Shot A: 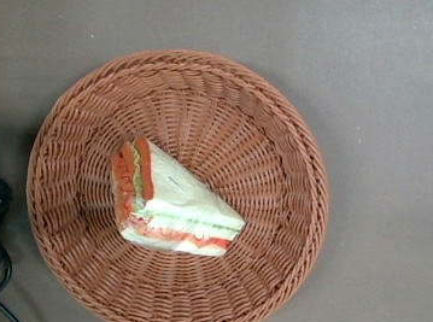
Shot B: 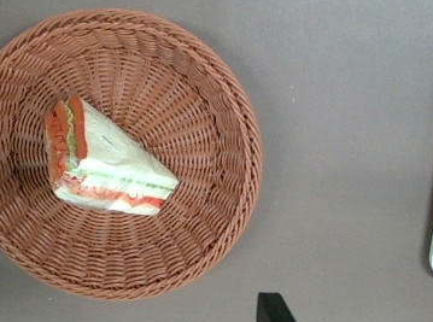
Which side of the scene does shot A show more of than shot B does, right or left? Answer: left
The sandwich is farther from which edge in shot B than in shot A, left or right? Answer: right
